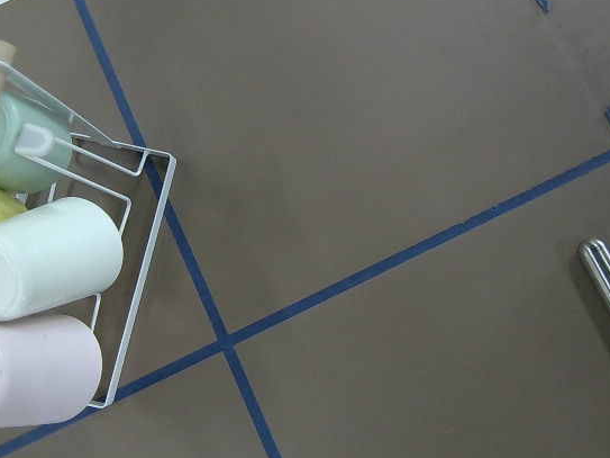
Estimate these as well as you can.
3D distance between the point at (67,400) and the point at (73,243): 10 cm
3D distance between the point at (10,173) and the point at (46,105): 6 cm
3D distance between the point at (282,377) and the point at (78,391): 16 cm
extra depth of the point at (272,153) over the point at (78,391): 12 cm
